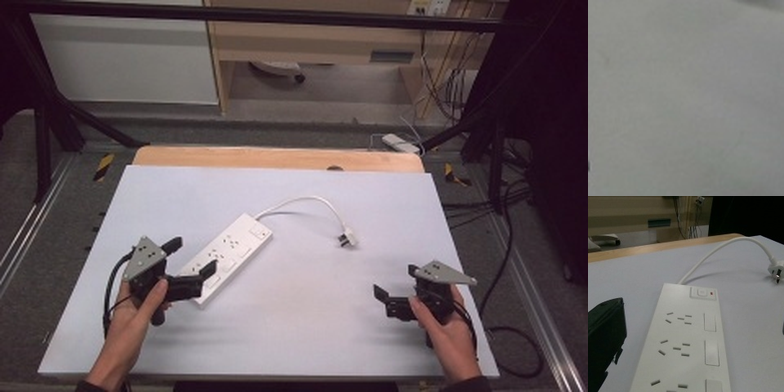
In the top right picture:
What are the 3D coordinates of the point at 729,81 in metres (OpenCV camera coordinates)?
(0.019, -0.007, 0.167)

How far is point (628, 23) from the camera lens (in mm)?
202

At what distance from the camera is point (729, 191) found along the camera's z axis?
13.6 centimetres

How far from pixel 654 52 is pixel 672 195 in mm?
73

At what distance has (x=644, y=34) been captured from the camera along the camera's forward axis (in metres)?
0.195

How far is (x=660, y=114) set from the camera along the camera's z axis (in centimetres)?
16.2

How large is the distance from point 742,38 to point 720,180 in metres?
0.073

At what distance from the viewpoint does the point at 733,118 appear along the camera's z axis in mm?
154

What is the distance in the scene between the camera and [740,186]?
5.37 inches

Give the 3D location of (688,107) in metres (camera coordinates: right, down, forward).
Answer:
(0.002, 0.004, 0.162)

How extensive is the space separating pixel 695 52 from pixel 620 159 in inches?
2.38

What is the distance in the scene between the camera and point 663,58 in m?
0.182

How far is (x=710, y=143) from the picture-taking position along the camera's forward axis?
149 mm

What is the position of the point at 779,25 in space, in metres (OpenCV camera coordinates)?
(0.045, -0.035, 0.182)

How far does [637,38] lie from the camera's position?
0.194 m
